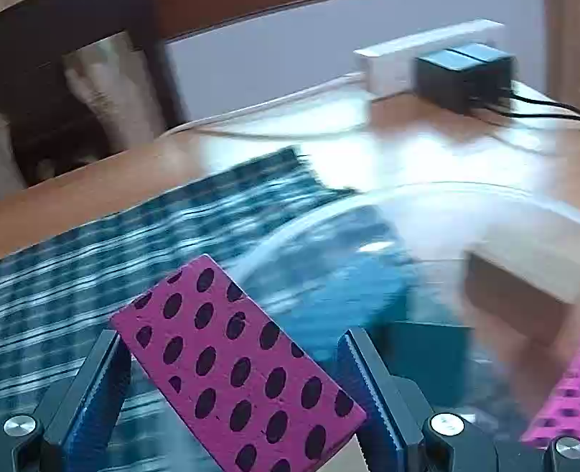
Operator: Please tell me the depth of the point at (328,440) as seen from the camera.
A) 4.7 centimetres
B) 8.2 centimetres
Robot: B
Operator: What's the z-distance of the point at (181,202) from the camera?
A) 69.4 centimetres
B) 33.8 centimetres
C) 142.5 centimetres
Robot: B
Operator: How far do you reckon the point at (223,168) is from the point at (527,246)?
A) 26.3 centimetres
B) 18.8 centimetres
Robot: A
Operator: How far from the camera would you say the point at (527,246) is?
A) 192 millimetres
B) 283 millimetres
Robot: A
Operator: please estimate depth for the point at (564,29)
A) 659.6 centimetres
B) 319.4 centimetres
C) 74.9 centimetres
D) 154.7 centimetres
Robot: C
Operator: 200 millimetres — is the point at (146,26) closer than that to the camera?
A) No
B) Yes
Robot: A
